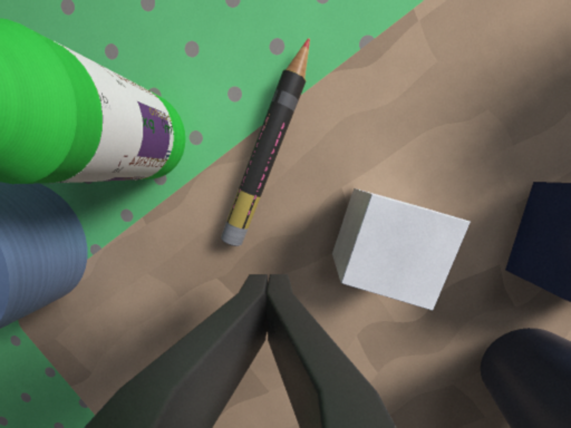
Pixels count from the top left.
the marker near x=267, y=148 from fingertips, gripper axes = 0 centimetres to the left, 7 centimetres up, 4 centimetres forward.
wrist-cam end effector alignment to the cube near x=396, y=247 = 6 centimetres to the right, 2 centimetres up.
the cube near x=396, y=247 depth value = 12 centimetres.
